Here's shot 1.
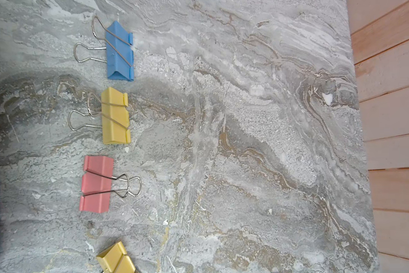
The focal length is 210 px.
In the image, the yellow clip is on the left.
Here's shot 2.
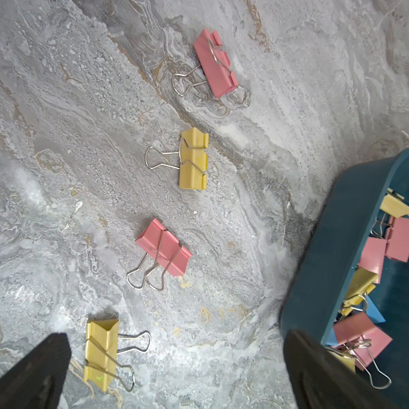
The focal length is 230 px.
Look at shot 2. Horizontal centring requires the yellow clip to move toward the right.
